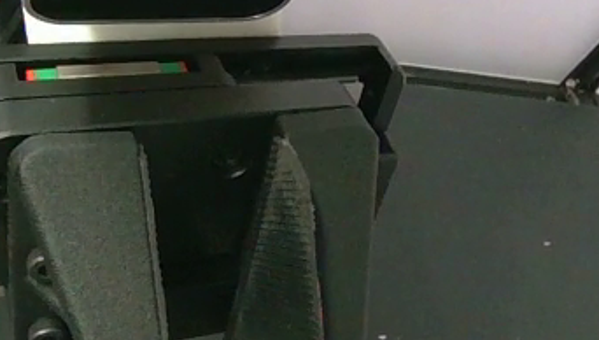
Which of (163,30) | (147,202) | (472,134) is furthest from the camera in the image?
(472,134)

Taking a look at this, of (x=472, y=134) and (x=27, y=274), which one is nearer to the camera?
(x=27, y=274)

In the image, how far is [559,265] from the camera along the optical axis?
72.1 centimetres

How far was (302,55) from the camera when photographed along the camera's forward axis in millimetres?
155

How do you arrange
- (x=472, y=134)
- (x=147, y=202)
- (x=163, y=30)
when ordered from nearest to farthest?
1. (x=147, y=202)
2. (x=163, y=30)
3. (x=472, y=134)

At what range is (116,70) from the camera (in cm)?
13.5

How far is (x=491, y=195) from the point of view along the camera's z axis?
741 millimetres

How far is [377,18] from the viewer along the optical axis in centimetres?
81.9

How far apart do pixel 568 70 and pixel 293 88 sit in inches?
35.36

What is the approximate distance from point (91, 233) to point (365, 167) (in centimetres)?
5.1

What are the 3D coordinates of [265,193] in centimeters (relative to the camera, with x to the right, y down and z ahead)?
(-0.6, 0.4, 14.0)

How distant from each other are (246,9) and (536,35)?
0.830 m

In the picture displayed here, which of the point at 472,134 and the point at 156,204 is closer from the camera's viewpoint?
the point at 156,204

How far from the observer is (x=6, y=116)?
119mm

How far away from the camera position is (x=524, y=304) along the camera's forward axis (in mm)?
673

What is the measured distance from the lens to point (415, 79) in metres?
0.814

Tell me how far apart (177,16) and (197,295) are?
5.9 centimetres

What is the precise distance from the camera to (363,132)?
142mm

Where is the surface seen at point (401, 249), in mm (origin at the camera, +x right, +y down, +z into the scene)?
(88, 68, 655)

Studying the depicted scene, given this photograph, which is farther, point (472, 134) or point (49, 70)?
point (472, 134)

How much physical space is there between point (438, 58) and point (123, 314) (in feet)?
2.691

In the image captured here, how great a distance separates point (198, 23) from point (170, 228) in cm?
3.9

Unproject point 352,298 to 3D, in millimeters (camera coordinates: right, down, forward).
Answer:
(9, 22, 132)
